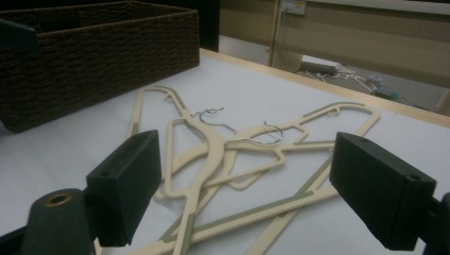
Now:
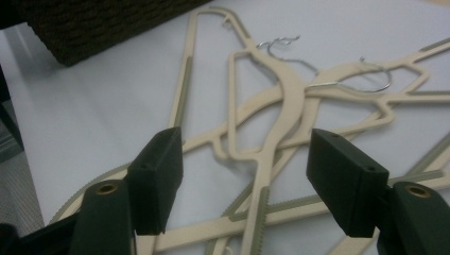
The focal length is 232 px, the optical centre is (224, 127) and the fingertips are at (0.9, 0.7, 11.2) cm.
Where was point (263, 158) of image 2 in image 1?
[192, 193]
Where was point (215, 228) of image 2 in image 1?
[152, 250]
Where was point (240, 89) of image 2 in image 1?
[176, 146]
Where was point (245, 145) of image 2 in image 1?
[178, 187]
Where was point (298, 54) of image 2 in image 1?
[222, 120]
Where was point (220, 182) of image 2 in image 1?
[158, 217]
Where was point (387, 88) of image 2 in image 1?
[281, 140]
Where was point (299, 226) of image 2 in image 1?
[218, 241]
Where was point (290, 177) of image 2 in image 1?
[212, 207]
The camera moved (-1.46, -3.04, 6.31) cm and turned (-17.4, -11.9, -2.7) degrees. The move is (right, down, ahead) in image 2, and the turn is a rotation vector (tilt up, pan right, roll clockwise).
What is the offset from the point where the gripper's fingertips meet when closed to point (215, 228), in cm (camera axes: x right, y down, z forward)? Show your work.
Match in image 1: (152, 250)
Lens distortion: small
With the camera's turn undone = (152, 250) rotated by (17.4, 11.9, 2.7) degrees = (204, 165)
Parallax in y = 165 - 228 = -63 px
Pixels from centre = 165 - 127 = 38 px
Depth = (focal length * move down - pixels from centre * move ahead) / parallax = (232 * (-3.04) - 38 * 6.31) / (-63) = (-705.28 - 239.78) / (-63) = -945.06 / (-63) = 15.0 cm
Right of the camera = (x - centre x) * depth / focal length = (215 - 224) * 15.0 / 232 = -0.6 cm
Down from the camera = (y - centre y) * depth / focal length = (228 - 127) * 15.0 / 232 = 6.5 cm
From the fingertips = (right, down, depth) - fingertips = (-0.6, 6.5, 15.0) - (0.9, 0.7, 11.2) = (-1.5, 5.8, 3.8) cm
Would closing now pinch that exact spot? no
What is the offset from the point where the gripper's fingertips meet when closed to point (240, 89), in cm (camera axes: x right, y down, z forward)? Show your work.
Match in image 1: (176, 146)
Lens distortion: small
With the camera's turn undone = (176, 146) rotated by (17.4, 11.9, 2.7) degrees = (226, 74)
Parallax in y = 74 - 89 = -15 px
Pixels from centre = 74 - 127 = -53 px
Depth = (focal length * move down - pixels from centre * move ahead) / parallax = (232 * (-3.04) - (-53) * 6.31) / (-15) = (-705.28 - (-334.43)) / (-15) = -370.85 / (-15) = 24.7 cm
Right of the camera = (x - centre x) * depth / focal length = (240 - 224) * 24.7 / 232 = 1.7 cm
Down from the camera = (y - centre y) * depth / focal length = (89 - 127) * 24.7 / 232 = -4.0 cm
From the fingertips = (right, down, depth) - fingertips = (1.7, -4.0, 24.7) - (0.9, 0.7, 11.2) = (0.8, -4.7, 13.5) cm
Would closing now pinch that exact spot? no
